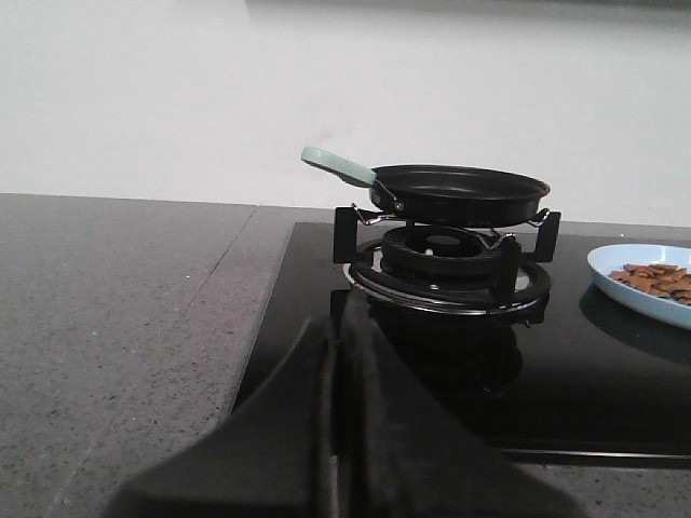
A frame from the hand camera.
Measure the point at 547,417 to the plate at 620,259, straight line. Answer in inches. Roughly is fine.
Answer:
12 inches.
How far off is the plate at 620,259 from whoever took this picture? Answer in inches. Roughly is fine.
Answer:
21 inches.
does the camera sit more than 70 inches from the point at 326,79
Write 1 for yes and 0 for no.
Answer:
0
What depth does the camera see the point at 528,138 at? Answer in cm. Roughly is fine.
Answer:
72 centimeters.
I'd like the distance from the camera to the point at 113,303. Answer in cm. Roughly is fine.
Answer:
41 centimeters.
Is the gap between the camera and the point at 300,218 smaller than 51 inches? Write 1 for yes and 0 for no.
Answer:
1
